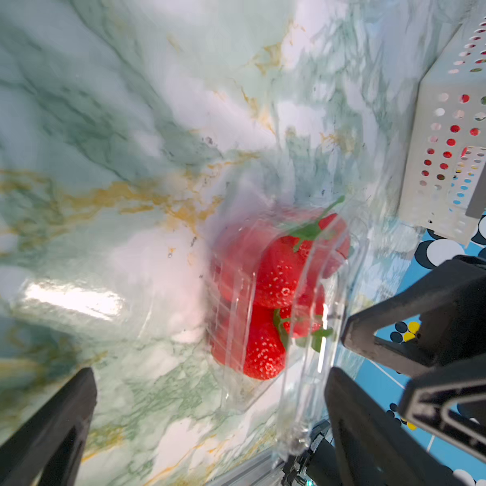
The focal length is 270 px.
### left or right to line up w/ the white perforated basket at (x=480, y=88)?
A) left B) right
B

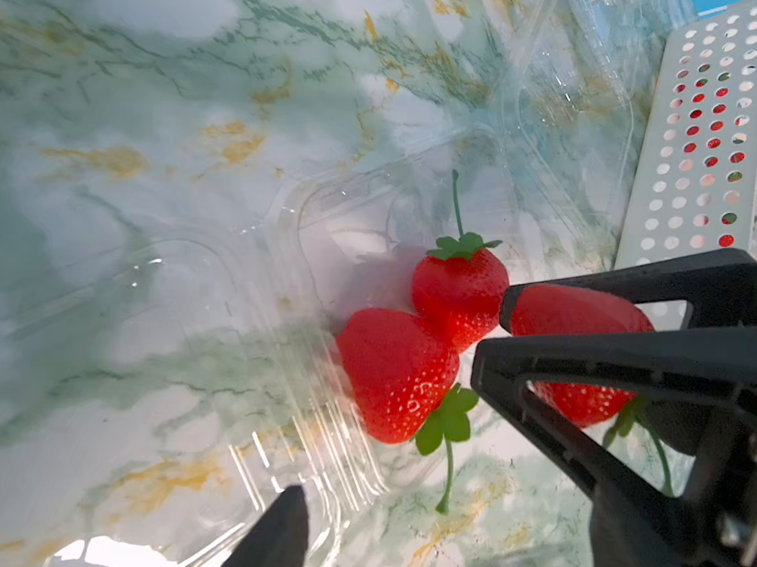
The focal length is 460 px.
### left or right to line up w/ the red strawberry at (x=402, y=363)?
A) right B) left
B

